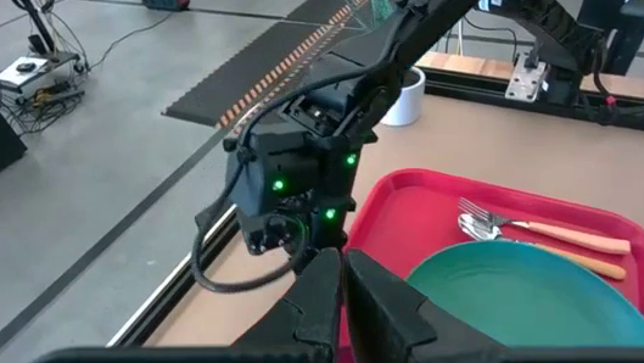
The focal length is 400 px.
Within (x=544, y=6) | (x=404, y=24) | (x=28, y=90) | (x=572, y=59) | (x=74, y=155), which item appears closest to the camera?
(x=404, y=24)

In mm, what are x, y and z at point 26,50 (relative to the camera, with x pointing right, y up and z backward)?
(-2572, 1138, -3327)

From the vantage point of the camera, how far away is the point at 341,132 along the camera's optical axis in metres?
0.345

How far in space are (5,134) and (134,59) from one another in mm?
1303

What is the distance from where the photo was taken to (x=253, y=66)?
3036mm

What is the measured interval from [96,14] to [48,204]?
10.318ft

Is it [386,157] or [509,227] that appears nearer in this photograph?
[509,227]

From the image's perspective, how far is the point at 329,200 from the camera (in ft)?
1.285

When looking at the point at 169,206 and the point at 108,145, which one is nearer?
the point at 169,206

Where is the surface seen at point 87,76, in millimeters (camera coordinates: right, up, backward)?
(-1976, 885, -3240)

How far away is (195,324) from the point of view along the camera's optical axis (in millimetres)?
476

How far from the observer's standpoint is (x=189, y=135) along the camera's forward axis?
8.094 ft

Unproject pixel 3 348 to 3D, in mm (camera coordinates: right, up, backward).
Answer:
(-1257, -659, -1459)

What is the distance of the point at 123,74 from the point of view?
125.73 inches

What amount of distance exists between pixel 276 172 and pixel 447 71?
63.9cm

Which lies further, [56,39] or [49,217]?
[56,39]

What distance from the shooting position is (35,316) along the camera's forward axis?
1563 mm

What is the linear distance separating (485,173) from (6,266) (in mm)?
2156

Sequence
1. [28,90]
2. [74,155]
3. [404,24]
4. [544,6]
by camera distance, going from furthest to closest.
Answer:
[28,90] → [74,155] → [544,6] → [404,24]

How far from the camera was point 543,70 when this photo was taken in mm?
784

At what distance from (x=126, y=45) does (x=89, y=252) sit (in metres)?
2.509

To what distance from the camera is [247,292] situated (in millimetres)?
502

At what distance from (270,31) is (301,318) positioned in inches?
146.09
